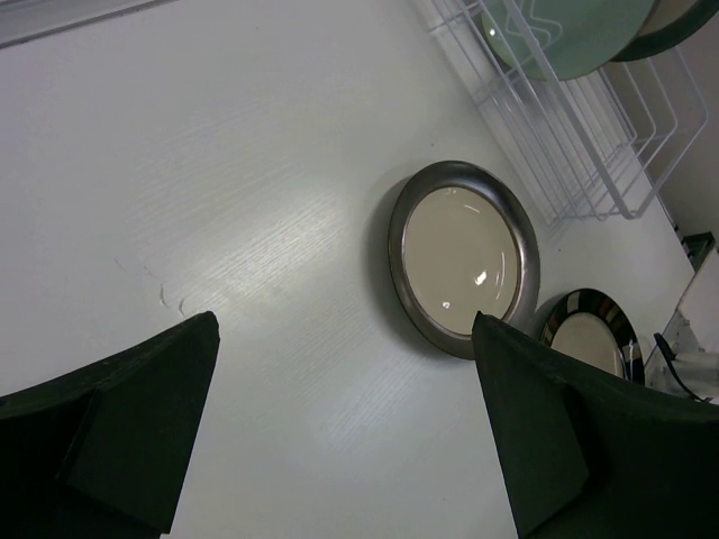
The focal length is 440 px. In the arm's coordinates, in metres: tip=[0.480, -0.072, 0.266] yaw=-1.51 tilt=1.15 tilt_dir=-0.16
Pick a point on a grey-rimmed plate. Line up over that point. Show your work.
Grey-rimmed plate: pixel (447, 174)
Going straight down, the gripper lands at: (221, 354)
Gap right in the picture ≈ 0.225 m
Gap up in the picture ≈ 0.199 m
Picture right, in the arm's axes = (cos(yaw), sin(yaw)) = (cos(-1.51), sin(-1.51)) = (0.061, -0.998)
Picture up, in the arm's axes = (-sin(yaw), cos(yaw)) = (0.998, 0.061)
Move = gap right × picture right + gap up × picture up = 0.225 × (0.061, -0.998) + 0.199 × (0.998, 0.061) = (0.212, -0.212) m
Goal = tip + move = (0.480, -0.072) + (0.212, -0.212) = (0.692, -0.284) m
Distance to move = √(0.212² + (-0.212)²) = 0.300 m
Lined up before the move (within 0.02 m)? 0.300 ≥ 0.02, so no
